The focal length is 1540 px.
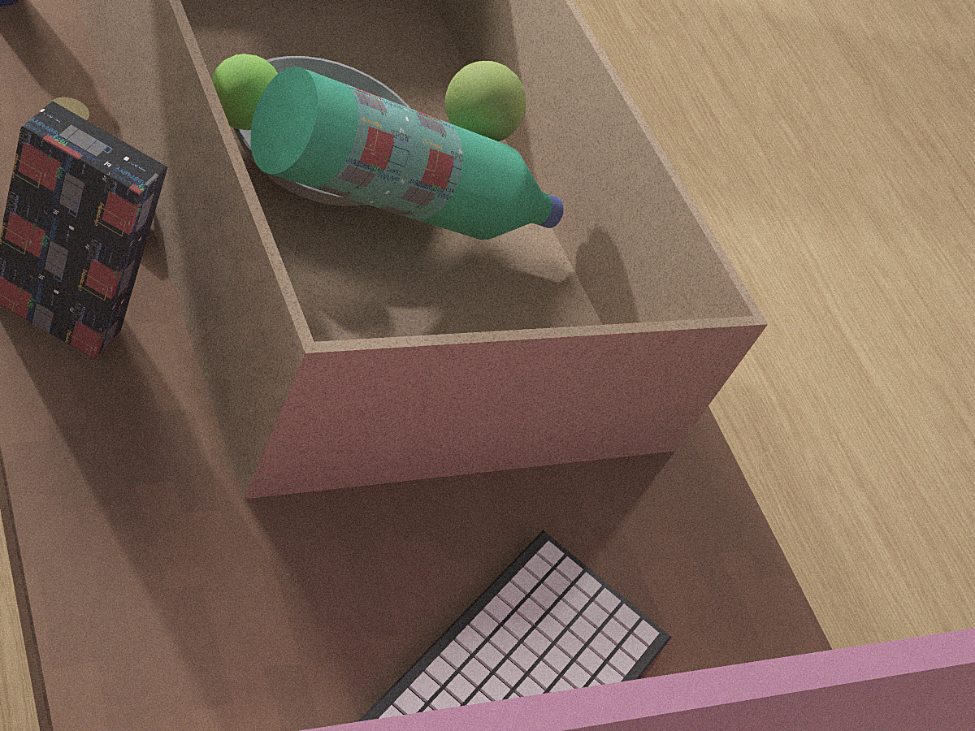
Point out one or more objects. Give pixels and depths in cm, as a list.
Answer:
- bottle [394,157]: 124.5 cm

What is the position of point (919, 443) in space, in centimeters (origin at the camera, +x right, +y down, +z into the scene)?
(72.2, 13.0, 256.7)

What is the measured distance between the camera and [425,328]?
4.355ft

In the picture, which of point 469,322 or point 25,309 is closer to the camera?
point 25,309

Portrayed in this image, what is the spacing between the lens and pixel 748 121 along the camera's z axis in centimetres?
302.3

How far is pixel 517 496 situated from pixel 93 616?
36.2cm

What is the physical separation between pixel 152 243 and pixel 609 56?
1859mm

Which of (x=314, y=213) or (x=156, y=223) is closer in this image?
(x=156, y=223)

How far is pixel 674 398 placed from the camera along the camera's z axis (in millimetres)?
1268

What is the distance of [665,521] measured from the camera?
1285 millimetres

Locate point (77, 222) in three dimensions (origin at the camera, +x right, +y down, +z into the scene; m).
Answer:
(-0.292, -0.102, 1.095)

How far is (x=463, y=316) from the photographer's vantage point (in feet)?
4.44

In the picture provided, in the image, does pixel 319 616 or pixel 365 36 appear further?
pixel 365 36

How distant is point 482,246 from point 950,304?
1678 millimetres

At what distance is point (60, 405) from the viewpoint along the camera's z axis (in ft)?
3.74

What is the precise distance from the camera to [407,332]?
1.32m

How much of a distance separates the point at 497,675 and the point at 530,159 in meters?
0.58

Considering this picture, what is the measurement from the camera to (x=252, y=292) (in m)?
1.10
